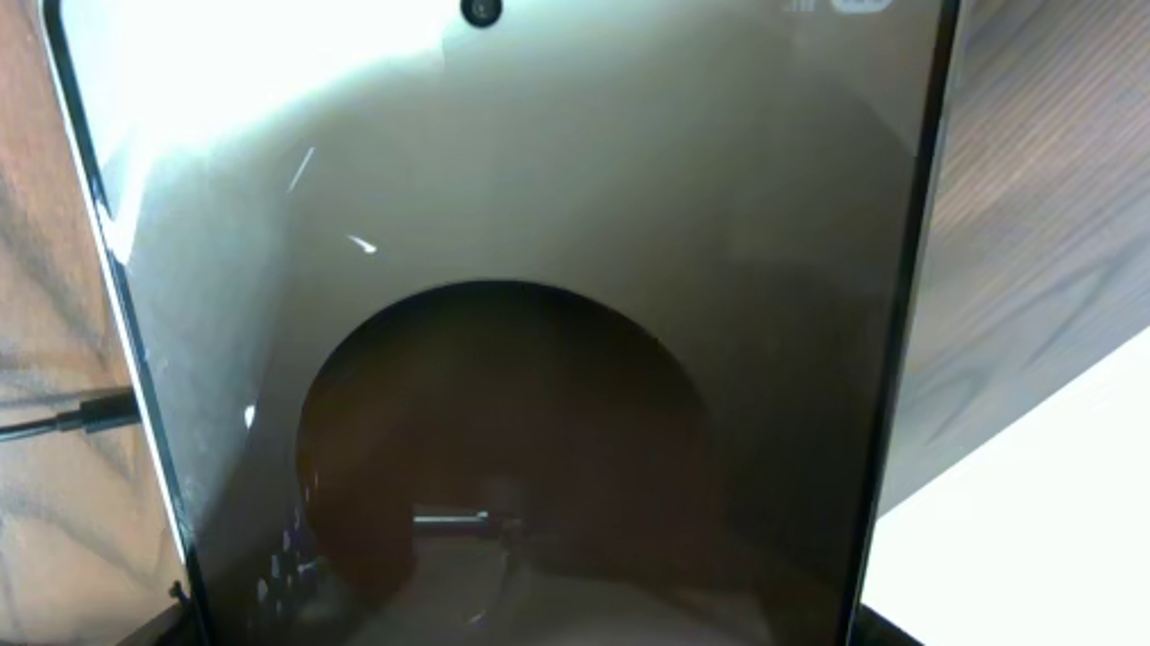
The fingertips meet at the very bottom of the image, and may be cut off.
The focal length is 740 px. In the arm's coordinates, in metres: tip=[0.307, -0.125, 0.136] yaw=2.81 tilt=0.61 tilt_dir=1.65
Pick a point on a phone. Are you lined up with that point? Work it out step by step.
Phone: at (506, 211)
Where the gripper would land if lowered straight down: (533, 644)
Gap right in the image ≈ 0.006 m, after correcting for the viewing angle (in raw pixels, the point is left of the landing spot)
Gap up in the image ≈ 0.044 m
Image right, in the arm's axes = (cos(yaw), sin(yaw)) = (cos(2.81), sin(2.81)) = (-0.946, 0.326)
Image up, in the arm's axes = (-sin(yaw), cos(yaw)) = (-0.326, -0.946)
Move = gap right * image right + gap up * image up = 0.006 * (-0.946, 0.326) + 0.044 * (-0.326, -0.946) = (-0.020, -0.040) m
Target = tip + move = (0.307, -0.125) + (-0.020, -0.040) = (0.287, -0.165) m
Distance to move = sqrt((-0.020)^2 + (-0.040)^2) = 0.045 m
Lined up (within 0.02 m)? 0.045 >= 0.02, so no
